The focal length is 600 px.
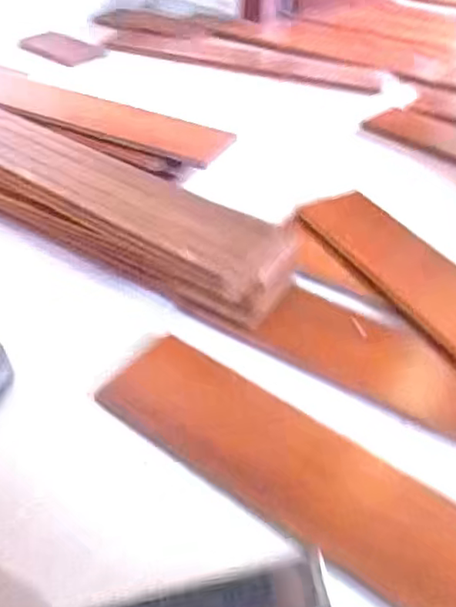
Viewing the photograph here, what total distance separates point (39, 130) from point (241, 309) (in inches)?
20.78

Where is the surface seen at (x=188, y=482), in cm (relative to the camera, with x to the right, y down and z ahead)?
(-4.2, 18.8, 67.3)

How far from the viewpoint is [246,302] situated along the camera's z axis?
31.31 inches

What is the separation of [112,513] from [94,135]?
0.72 metres

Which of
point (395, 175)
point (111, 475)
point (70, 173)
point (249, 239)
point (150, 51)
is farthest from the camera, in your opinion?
point (150, 51)

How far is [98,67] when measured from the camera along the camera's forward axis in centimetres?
169.6

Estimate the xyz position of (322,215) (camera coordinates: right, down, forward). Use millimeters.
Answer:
(165, -156, 1044)

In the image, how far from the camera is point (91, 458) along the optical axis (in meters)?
0.70

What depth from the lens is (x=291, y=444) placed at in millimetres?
665

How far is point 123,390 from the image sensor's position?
751 mm

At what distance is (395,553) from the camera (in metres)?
0.61

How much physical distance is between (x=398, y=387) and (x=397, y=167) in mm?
688

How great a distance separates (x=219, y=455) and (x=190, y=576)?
5.07 inches

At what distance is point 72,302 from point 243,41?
128.0cm

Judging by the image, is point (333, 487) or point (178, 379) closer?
point (333, 487)

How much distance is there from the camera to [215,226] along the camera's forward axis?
0.84m

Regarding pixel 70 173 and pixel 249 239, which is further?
pixel 70 173

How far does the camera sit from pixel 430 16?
2.06m

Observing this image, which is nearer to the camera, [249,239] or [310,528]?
[310,528]

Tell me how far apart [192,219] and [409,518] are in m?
0.46

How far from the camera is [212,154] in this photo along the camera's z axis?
110.5cm

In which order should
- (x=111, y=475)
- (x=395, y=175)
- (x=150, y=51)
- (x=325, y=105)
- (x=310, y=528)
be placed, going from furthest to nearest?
(x=150, y=51), (x=325, y=105), (x=395, y=175), (x=111, y=475), (x=310, y=528)

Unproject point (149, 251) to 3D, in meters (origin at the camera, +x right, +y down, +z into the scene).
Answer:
(-0.106, -0.072, 0.821)
